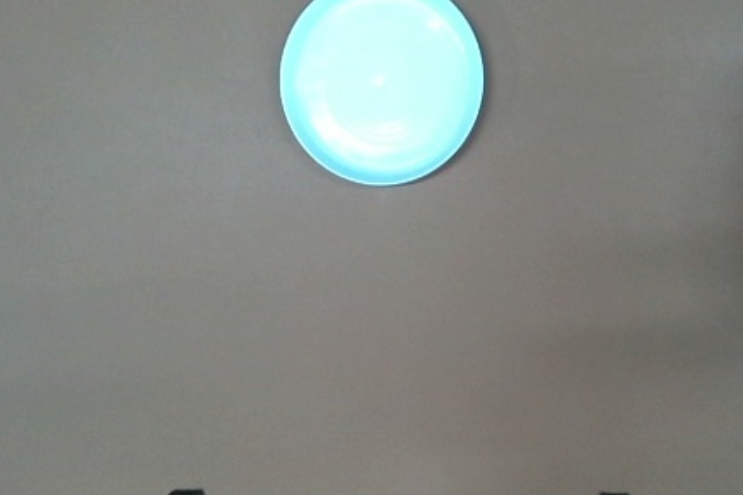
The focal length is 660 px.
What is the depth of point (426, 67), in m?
0.599
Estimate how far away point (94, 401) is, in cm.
68.1
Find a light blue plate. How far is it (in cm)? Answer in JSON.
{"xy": [381, 58], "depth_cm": 60.2}
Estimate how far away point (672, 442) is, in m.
0.643
